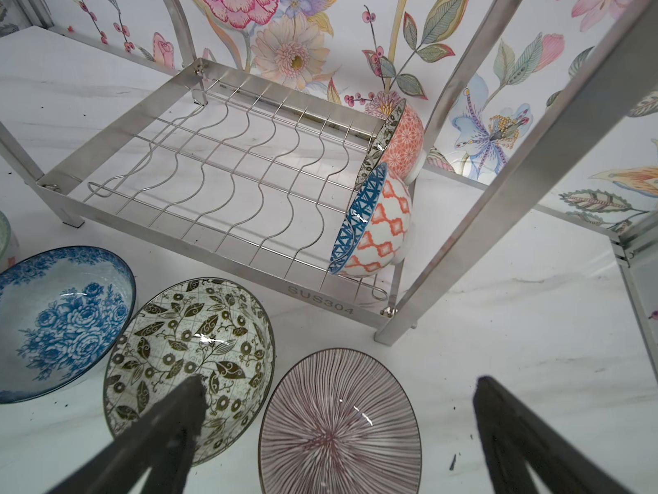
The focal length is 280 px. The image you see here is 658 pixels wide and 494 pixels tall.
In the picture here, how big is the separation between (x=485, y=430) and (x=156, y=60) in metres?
0.736

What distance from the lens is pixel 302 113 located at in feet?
1.399

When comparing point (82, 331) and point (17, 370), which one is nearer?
point (17, 370)

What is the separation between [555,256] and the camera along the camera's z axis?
0.401 meters

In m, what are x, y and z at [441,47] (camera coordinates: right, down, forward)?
(0.165, -0.272, 0.384)

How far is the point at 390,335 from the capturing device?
282 millimetres

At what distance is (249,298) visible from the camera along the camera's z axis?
0.229 metres

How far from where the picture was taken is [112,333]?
0.269m

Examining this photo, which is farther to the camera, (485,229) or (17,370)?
(17,370)

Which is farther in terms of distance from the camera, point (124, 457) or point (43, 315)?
point (43, 315)

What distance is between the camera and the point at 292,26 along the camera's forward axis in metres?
0.426

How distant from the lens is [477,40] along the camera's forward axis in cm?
25.1

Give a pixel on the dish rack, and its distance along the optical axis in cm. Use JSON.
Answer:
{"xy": [319, 300], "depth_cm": 26.3}

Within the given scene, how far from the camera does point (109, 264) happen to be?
10.49 inches

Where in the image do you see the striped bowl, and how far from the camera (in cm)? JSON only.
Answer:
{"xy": [338, 432], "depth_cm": 23.8}

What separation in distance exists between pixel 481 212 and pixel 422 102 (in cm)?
38.0

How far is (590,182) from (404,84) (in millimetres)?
346

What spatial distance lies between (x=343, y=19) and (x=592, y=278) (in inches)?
20.07

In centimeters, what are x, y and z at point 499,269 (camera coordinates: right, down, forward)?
(23.7, 2.9, 37.5)
